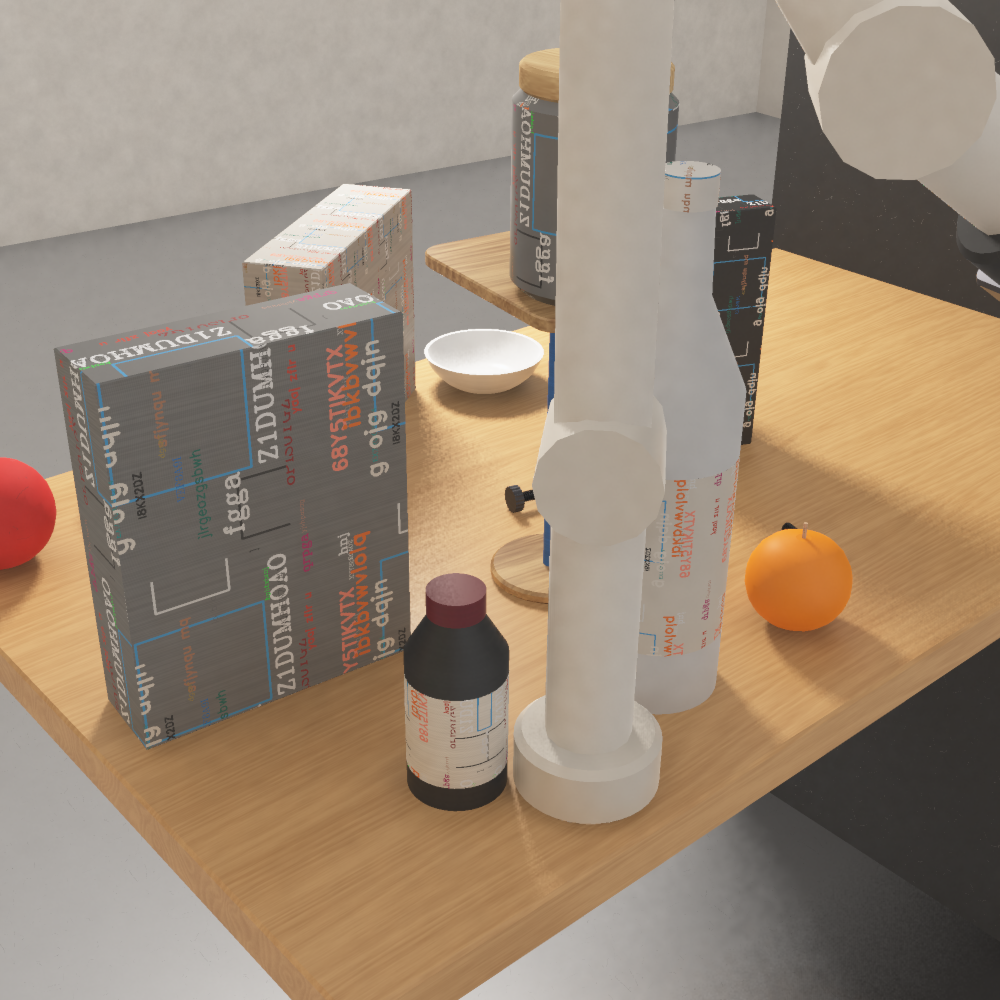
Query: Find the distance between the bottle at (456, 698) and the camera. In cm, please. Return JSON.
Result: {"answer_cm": 67.6}
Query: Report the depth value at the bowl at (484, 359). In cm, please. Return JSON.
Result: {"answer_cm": 121.1}
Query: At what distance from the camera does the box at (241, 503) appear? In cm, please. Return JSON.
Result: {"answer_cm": 72.2}
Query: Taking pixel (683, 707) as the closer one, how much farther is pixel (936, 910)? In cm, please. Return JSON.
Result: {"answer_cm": 83.6}
